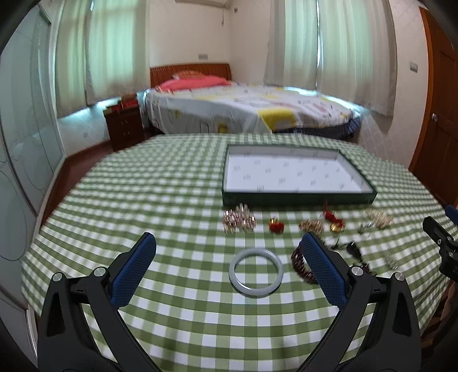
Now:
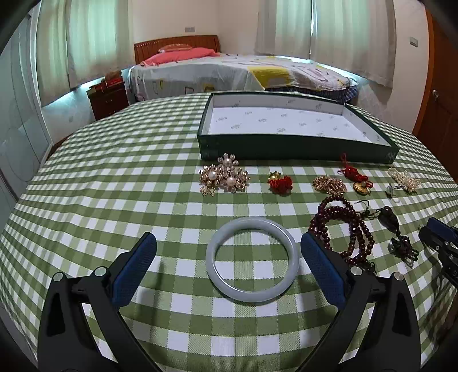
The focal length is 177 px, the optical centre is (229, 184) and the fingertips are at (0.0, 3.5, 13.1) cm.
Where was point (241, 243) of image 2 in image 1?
[249, 263]
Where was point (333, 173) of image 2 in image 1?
[316, 217]
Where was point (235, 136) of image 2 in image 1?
[248, 193]
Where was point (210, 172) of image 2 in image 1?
[230, 217]
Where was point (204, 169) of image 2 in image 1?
[226, 214]
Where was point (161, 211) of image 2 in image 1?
[198, 241]
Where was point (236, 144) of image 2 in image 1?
[248, 197]
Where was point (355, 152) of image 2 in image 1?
[336, 199]
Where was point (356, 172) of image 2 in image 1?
[333, 216]
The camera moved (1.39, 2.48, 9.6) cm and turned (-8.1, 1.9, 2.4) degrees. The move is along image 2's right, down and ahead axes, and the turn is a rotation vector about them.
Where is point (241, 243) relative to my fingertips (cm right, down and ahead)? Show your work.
In image 1: (249, 263)
Lens distortion: small
Without the rotation = (249, 263) rotated by (8.1, -1.9, -2.4) degrees = (245, 234)
Shift in y = 234 - 243 = -9 px, too small to triangulate
Depth by eye ~ 13.5 cm
Right of the camera ~ 0.9 cm
Down from the camera ~ 4.7 cm
Offset = (right, down, depth) - fingertips = (0.9, 4.7, 13.5) - (0.0, 3.5, 13.1) = (0.9, 1.2, 0.4) cm
Is that point where the fingertips would close? maybe
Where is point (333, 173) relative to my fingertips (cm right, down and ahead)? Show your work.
In image 1: (316, 217)
Lens distortion: large, but it mostly cancels out here
Without the rotation = (316, 217) rotated by (8.1, -1.9, -2.4) degrees = (308, 188)
Shift in x = 308 - 333 = -25 px
Pixels from centre = 308 - 229 = 79 px
Depth = (focal length * move right - pixels from centre * move ahead) / shift = (177 * 1.39 - 79 * 9.6) / (-25) = (246.03 - 758.4) / (-25) = -512.37 / (-25) = 20.5 cm
Right of the camera ~ 13.8 cm
Down from the camera ~ -1.4 cm
Offset = (right, down, depth) - fingertips = (13.8, -1.4, 20.5) - (0.0, 3.5, 13.1) = (13.8, -4.9, 7.4) cm
Is that point where the fingertips would close? no
